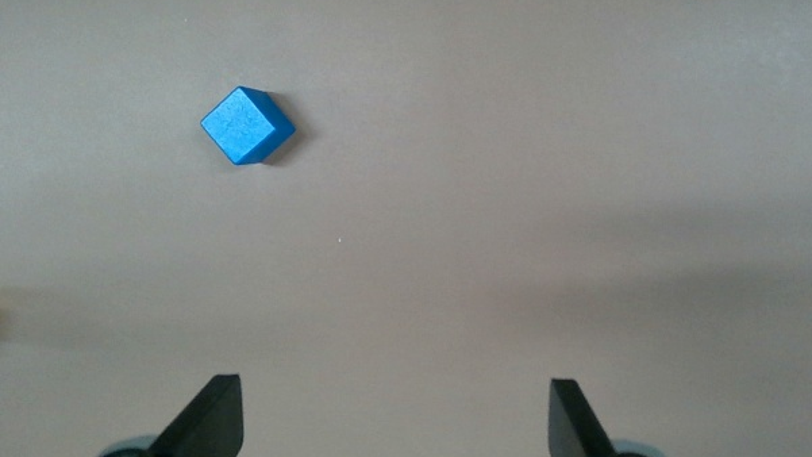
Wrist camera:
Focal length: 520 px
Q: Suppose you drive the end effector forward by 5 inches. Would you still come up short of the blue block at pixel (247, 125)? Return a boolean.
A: true
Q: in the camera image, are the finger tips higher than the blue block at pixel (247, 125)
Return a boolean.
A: false
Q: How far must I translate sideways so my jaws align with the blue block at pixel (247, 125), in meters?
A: left by 0.143 meters
